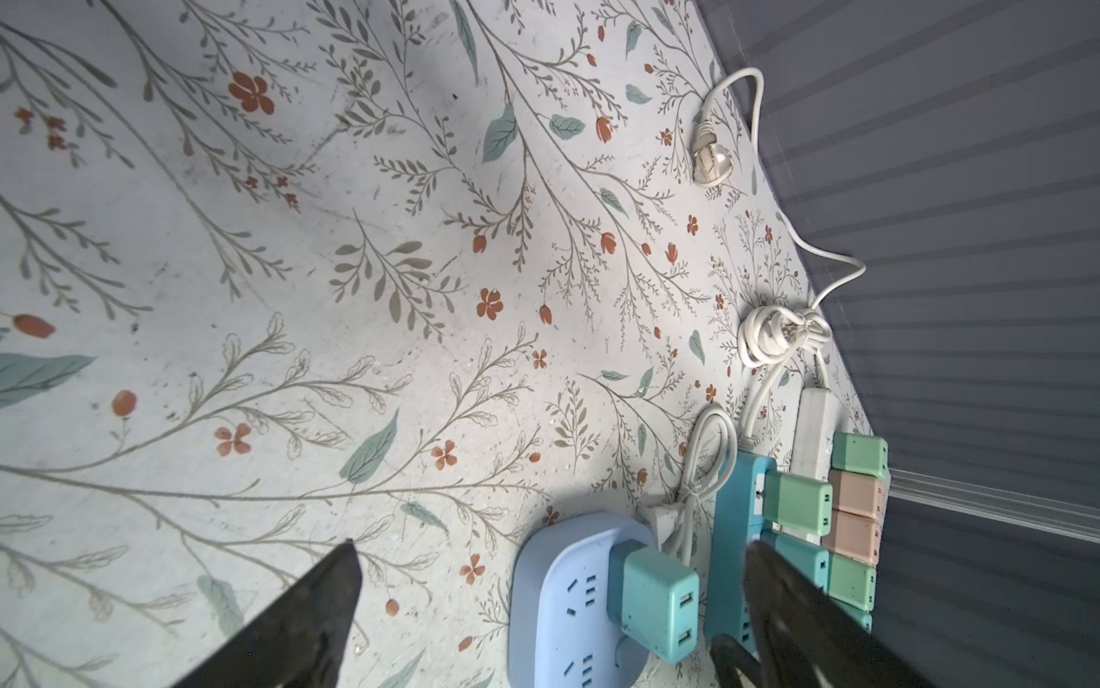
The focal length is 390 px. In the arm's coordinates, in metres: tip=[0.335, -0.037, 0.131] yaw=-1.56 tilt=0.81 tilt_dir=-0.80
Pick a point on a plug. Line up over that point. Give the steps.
Plug: pixel (651, 583)
Spot straight below the gripper: (398, 468)
Error right in the image ≈ 0.113 m
Error up in the image ≈ -0.062 m
Image right, in the arm's axes = (cos(yaw), sin(yaw)) = (cos(-1.56), sin(-1.56)) = (0.011, -1.000)
Image up, in the arm's axes = (-sin(yaw), cos(yaw)) = (1.000, 0.011)
Move = error right * image right + error up * image up = 0.113 * (0.011, -1.000) + (-0.062) * (1.000, 0.011) = (-0.061, -0.114) m
Target = tip + move = (0.335, -0.037) + (-0.061, -0.114) = (0.274, -0.151) m
Length of the move = sqrt((-0.061)^2 + (-0.114)^2) = 0.129 m
Lined up already (within 0.02 m)? 0.129 >= 0.02, so no
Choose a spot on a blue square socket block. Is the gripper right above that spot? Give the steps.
Blue square socket block: pixel (739, 500)
Spot straight below the gripper: (398, 468)
Error right in the image ≈ 0.292 m
Error up in the image ≈ -0.065 m
Image right, in the arm's axes = (cos(yaw), sin(yaw)) = (cos(-1.56), sin(-1.56)) = (0.011, -1.000)
Image up, in the arm's axes = (-sin(yaw), cos(yaw)) = (1.000, 0.011)
Move = error right * image right + error up * image up = 0.292 * (0.011, -1.000) + (-0.065) * (1.000, 0.011) = (-0.062, -0.293) m
Target = tip + move = (0.335, -0.037) + (-0.062, -0.293) = (0.273, -0.330) m
Length of the move = sqrt((-0.062)^2 + (-0.293)^2) = 0.299 m
Lined up (within 0.02 m)? 0.299 >= 0.02, so no
